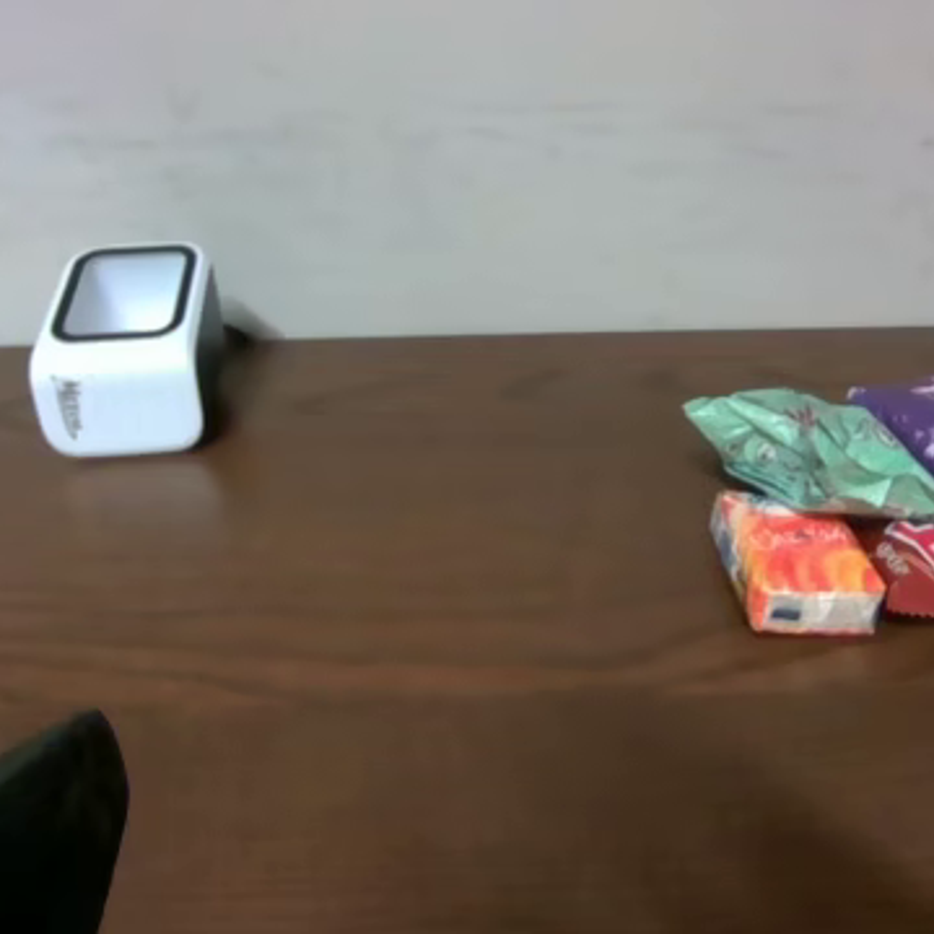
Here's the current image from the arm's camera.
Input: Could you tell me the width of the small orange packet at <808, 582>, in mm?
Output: It measures about 59 mm.
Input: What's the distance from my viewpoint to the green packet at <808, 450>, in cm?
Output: Around 37.5 cm.
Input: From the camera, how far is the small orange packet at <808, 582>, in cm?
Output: I'd estimate 33.4 cm.
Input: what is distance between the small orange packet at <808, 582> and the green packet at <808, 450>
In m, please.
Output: Roughly 0.068 m in a straight line.
